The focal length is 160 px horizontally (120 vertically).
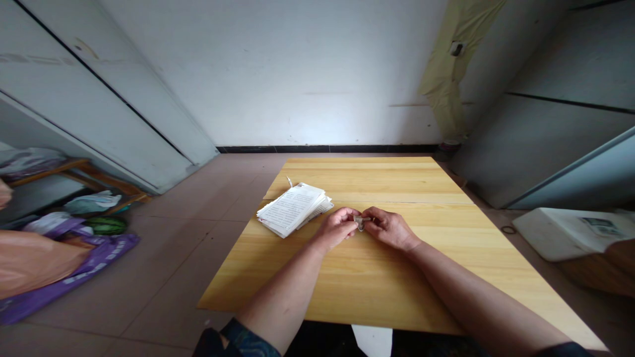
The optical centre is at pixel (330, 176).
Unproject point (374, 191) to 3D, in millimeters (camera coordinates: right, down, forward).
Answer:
(136, 63, 480)

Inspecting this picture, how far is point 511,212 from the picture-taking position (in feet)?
3.27

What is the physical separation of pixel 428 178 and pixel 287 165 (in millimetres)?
520

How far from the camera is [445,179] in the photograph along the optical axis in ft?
1.67

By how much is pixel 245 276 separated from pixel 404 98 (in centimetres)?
164.8

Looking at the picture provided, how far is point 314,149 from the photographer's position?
5.653 ft

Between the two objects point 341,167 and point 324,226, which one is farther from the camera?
point 341,167

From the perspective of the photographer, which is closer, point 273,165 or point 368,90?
point 368,90

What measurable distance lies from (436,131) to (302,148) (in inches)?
52.08

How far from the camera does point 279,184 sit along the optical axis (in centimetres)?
54.1

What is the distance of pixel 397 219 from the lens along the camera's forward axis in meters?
0.30

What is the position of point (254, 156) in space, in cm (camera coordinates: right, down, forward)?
(-88.6, -31.3, 185.0)

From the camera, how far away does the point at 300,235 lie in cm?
37.1

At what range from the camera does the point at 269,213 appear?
397mm

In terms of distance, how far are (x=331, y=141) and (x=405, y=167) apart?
1137 millimetres

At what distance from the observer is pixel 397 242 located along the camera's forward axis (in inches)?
11.15

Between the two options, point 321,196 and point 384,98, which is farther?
point 384,98

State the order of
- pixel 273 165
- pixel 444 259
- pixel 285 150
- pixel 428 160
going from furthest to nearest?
pixel 285 150
pixel 273 165
pixel 428 160
pixel 444 259

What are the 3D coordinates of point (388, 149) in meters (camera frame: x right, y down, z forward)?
(0.630, -0.381, 1.665)

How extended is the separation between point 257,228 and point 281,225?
74mm

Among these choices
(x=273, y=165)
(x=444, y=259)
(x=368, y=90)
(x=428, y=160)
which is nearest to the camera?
(x=444, y=259)

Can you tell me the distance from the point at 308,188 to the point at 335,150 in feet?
4.27

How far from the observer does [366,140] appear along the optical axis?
5.275ft
